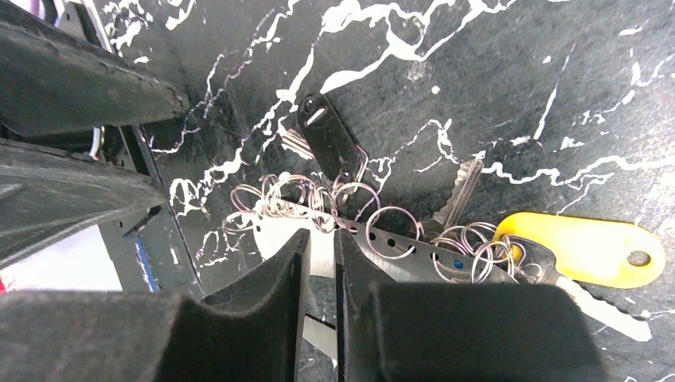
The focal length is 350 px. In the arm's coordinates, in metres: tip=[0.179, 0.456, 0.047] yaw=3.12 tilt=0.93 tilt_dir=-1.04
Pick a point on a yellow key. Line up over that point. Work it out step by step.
Yellow key: at (591, 244)
Spot straight below the gripper: (352, 224)
Offset right in the image: about 0.097 m
Offset up in the image: about 0.005 m (measured in the arm's xy plane; from this camera angle, the point appears below the landing spot)
Image right, in the arm's axes = (cos(yaw), sin(yaw)) = (cos(3.12), sin(3.12)) = (-1.000, 0.022)
Image up, in the arm's axes = (-sin(yaw), cos(yaw)) = (-0.022, -1.000)
Move = offset right * image right + offset up * image up = 0.097 * (-1.000, 0.022) + 0.005 * (-0.022, -1.000) = (-0.097, -0.003) m
Target = tip + move = (0.179, 0.456) + (-0.097, -0.003) = (0.082, 0.453) m
Distance to move = sqrt((-0.097)^2 + (-0.003)^2) = 0.097 m
Lined up before the move (within 0.02 m)? 0.097 >= 0.02, so no
